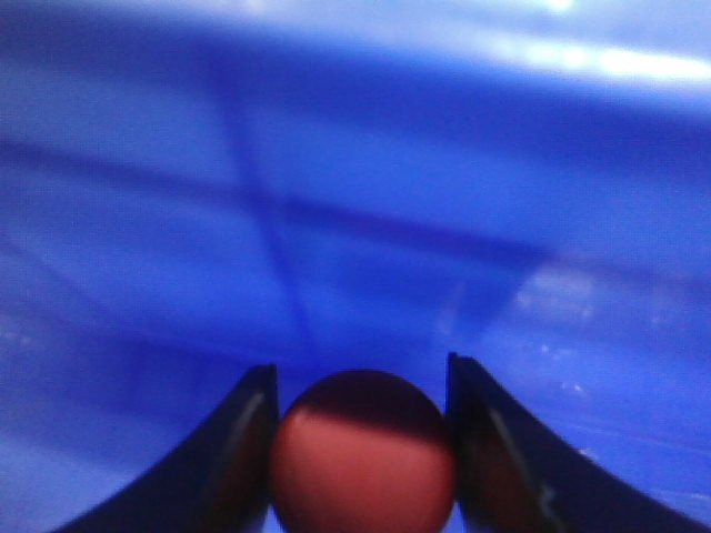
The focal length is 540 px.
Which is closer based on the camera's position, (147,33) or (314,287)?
(147,33)

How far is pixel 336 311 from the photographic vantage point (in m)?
0.103

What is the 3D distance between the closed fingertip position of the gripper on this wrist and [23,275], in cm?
8.4

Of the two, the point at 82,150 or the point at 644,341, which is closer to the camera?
the point at 82,150

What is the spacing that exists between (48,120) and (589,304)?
0.073 metres

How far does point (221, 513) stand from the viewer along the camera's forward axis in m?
0.073

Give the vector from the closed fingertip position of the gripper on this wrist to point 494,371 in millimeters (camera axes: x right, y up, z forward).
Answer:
(30, 6, 5)

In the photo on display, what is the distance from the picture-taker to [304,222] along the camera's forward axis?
0.232 ft

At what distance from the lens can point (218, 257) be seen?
8.8 cm

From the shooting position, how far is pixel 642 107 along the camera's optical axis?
43 mm

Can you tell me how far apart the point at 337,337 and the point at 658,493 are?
119 millimetres

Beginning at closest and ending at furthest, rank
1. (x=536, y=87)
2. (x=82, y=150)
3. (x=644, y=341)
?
(x=536, y=87), (x=82, y=150), (x=644, y=341)

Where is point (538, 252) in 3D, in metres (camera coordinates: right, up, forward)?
(0.022, 0.000, 0.066)

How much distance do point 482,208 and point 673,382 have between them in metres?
0.073

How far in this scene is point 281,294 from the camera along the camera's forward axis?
100mm

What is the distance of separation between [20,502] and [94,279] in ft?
0.315

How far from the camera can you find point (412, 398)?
104 mm

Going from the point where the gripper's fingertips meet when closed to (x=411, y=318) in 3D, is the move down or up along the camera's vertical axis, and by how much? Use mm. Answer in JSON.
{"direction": "up", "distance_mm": 20}

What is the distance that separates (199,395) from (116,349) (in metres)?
0.032

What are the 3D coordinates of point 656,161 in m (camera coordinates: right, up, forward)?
(0.026, 0.008, 0.048)

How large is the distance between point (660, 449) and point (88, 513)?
0.546ft

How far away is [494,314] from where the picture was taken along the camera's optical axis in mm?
88

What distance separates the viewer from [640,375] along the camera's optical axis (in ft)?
0.348

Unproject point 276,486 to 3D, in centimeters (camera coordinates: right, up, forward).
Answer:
(-1.5, -4.2, 9.9)

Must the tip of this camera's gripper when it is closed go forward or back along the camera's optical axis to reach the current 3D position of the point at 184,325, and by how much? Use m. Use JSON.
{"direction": "forward", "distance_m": 0.025}

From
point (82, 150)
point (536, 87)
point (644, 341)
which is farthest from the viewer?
point (644, 341)
